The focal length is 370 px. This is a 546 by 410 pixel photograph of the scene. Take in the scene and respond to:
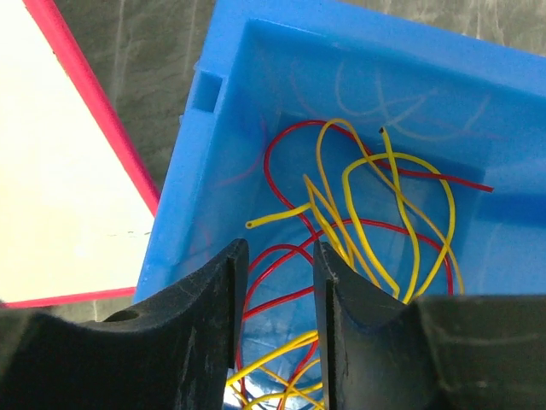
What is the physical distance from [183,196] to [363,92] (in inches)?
3.11

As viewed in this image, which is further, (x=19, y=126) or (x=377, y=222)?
(x=377, y=222)

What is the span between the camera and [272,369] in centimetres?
21.5

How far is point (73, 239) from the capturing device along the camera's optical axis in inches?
6.61

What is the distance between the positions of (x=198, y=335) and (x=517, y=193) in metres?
0.17

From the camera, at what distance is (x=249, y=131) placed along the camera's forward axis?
15.4cm

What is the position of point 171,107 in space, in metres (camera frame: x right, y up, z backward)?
(-0.061, 0.059, -0.226)

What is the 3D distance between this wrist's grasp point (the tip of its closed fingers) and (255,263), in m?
0.07

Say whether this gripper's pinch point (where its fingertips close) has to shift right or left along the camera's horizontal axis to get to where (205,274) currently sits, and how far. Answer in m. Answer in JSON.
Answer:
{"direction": "left", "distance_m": 0.022}

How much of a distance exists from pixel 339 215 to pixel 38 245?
0.15 metres

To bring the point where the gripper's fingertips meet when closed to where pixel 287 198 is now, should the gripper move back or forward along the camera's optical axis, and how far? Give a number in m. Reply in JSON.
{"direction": "forward", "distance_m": 0.066}

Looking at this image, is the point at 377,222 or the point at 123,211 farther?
the point at 377,222

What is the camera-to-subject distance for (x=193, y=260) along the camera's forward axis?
0.414ft

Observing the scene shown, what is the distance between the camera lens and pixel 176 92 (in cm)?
22.5

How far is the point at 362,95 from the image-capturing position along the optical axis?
0.471 ft

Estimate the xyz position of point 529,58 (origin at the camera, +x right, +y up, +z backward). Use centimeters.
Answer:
(7.5, 4.3, -10.3)

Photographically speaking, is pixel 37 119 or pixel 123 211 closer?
pixel 37 119

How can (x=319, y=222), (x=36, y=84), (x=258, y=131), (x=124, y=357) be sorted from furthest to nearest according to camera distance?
(x=319, y=222), (x=258, y=131), (x=36, y=84), (x=124, y=357)

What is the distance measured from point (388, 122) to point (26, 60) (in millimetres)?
139

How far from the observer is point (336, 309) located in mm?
77

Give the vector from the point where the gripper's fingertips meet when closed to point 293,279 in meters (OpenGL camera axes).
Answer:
(0.009, -0.025, -0.066)

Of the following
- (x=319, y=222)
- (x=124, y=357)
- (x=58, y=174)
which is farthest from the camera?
(x=319, y=222)

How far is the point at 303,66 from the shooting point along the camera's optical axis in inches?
5.20

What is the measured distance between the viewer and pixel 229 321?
0.10 metres

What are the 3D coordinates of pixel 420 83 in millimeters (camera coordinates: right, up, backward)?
(48, 40, -118)

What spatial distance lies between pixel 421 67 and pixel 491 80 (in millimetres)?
21

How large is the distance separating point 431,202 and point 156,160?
165 mm
